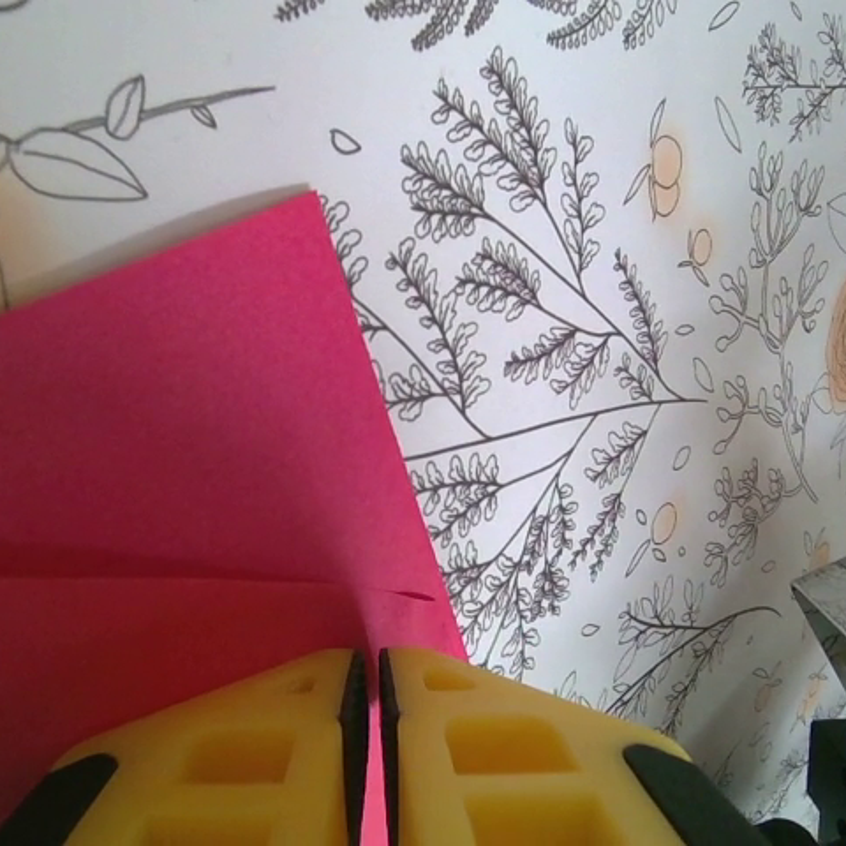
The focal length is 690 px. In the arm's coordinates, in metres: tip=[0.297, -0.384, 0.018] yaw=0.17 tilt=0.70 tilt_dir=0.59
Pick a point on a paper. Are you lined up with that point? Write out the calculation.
Paper: pixel (140, 443)
Spot straight below the gripper: (363, 671)
Gap right in the picture ≈ -0.028 m
Gap up in the picture ≈ 0.036 m
Picture right, in the arm's axes = (cos(yaw), sin(yaw)) = (cos(0.17), sin(0.17)) = (0.986, 0.169)
Picture up, in the arm's axes = (-sin(yaw), cos(yaw)) = (-0.169, 0.986)
Move = gap right × picture right + gap up × picture up = -0.028 × (0.986, 0.169) + 0.036 × (-0.169, 0.986) = (-0.034, 0.031) m
Target = tip + move = (0.297, -0.384) + (-0.034, 0.031) = (0.263, -0.353) m
Length of the move = √((-0.034)² + 0.031²) = 0.046 m
Lined up (within 0.02 m)? 0.046 ≥ 0.02, so no
